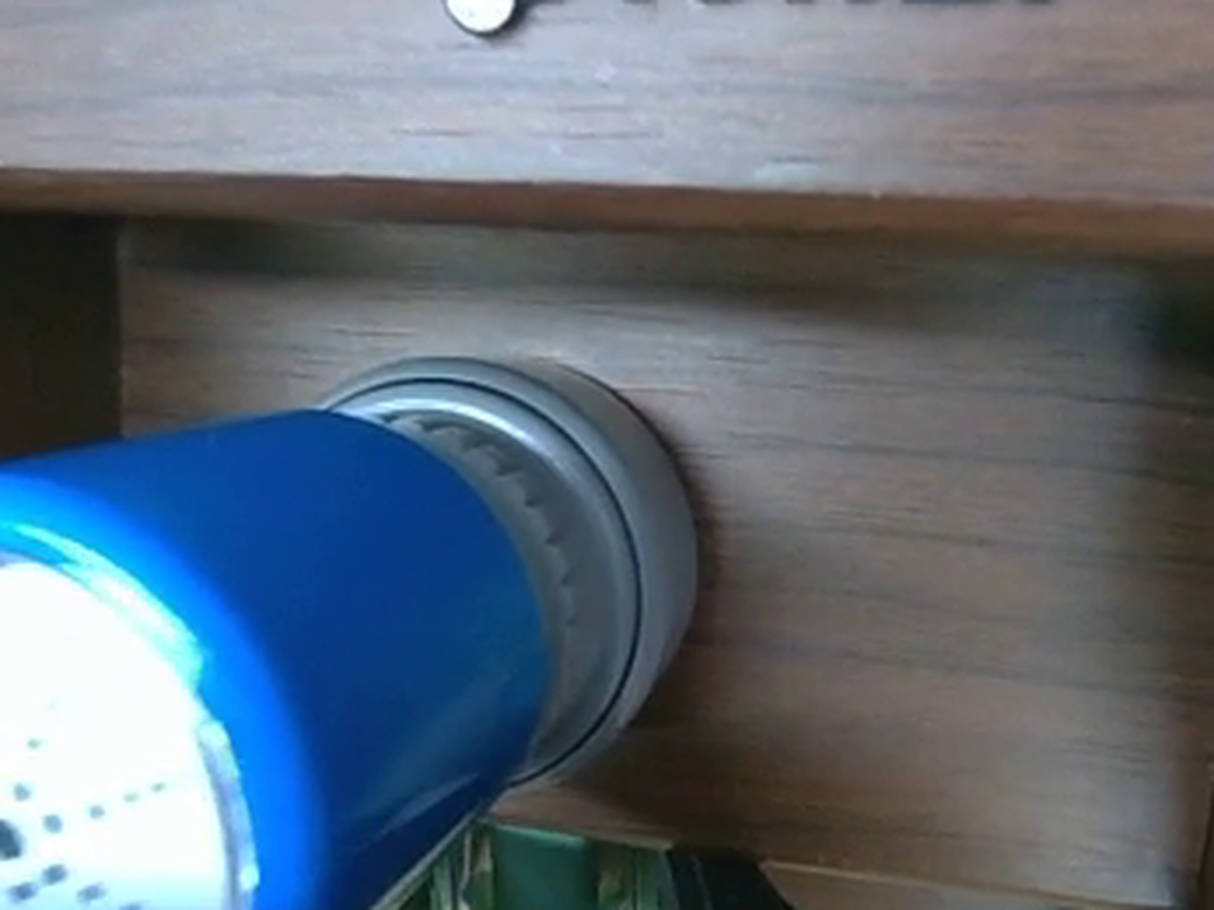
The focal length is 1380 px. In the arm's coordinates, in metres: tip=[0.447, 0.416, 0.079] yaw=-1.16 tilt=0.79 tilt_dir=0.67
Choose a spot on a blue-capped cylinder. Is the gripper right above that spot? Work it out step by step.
Blue-capped cylinder: pixel (99, 729)
Going straight down, the gripper lands at: (548, 822)
Gap right in the image ≈ 0.011 m, ignoring height (the point only appears left of the landing spot because of the viewpoint)
Gap up in the image ≈ 0.027 m
Image right, in the arm's axes = (cos(yaw), sin(yaw)) = (cos(-1.16), sin(-1.16)) = (0.399, -0.917)
Image up, in the arm's axes = (-sin(yaw), cos(yaw)) = (0.917, 0.399)
Move = gap right · image right + gap up · image up = 0.011 · (0.399, -0.917) + 0.027 · (0.917, 0.399) = (0.029, 0.001) m
Target = tip + move = (0.447, 0.416) + (0.029, 0.001) = (0.476, 0.417) m
Length of the move = √(0.029² + 0.001²) = 0.029 m
Lined up (within 0.02 m)? 0.029 ≥ 0.02, so no
